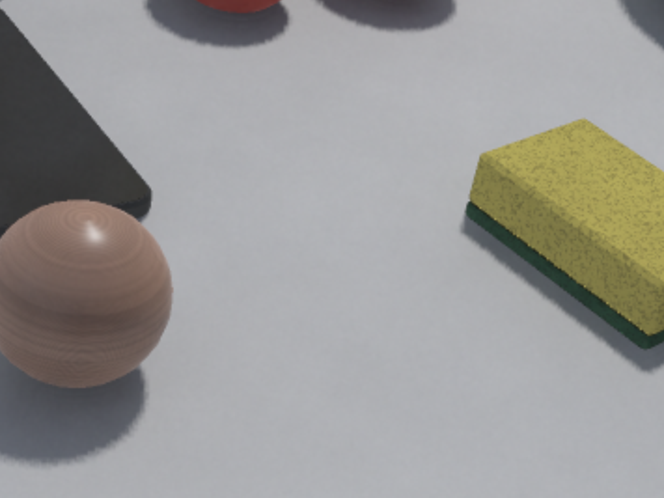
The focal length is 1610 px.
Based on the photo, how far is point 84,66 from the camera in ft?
2.162

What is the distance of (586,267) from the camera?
57.7 centimetres

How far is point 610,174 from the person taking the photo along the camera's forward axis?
0.606m

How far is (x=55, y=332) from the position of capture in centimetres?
46.9
